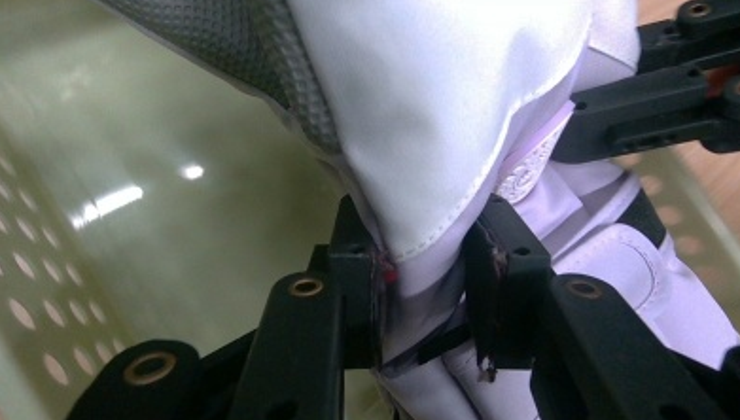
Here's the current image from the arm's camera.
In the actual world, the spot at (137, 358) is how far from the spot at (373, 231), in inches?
Approx. 1.7in
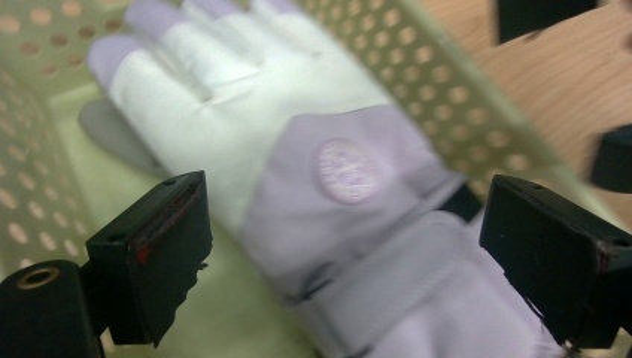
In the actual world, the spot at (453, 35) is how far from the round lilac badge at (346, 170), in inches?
Approx. 9.4in
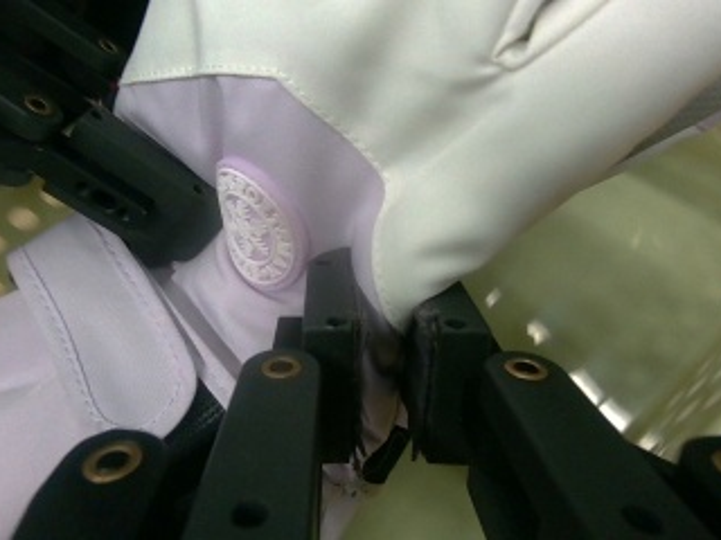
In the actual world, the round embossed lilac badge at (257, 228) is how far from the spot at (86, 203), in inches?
Approx. 1.3in
